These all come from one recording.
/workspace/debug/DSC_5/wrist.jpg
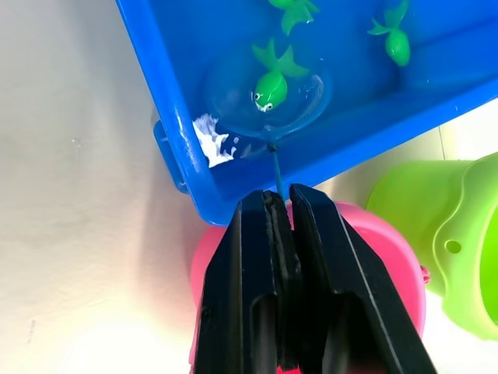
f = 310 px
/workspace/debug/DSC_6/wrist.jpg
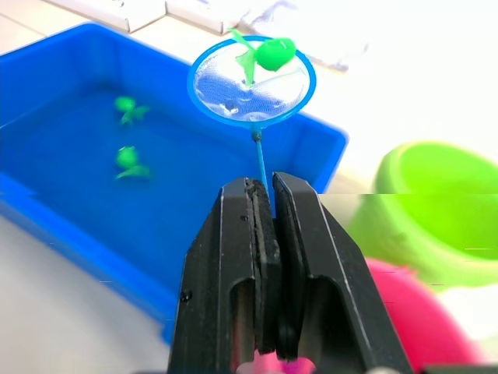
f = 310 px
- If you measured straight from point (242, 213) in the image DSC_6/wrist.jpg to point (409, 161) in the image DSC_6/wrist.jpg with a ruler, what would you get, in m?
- 0.202 m
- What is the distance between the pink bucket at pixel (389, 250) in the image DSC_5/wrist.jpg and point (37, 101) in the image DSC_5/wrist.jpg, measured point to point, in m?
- 0.206 m
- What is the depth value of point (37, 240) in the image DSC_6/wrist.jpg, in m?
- 0.227 m
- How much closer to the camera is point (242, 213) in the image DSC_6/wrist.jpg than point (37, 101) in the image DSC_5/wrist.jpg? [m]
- 0.094 m
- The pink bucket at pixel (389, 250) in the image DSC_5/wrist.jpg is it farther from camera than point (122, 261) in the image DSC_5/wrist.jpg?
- No
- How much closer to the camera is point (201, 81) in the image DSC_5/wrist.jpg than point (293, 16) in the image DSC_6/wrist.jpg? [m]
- 0.365 m
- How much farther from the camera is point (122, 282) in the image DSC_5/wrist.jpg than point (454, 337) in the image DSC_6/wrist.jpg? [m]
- 0.048 m
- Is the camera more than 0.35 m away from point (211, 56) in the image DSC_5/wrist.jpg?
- No
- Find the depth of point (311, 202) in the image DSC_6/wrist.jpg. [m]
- 0.070 m
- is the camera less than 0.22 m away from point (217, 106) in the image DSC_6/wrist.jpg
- Yes
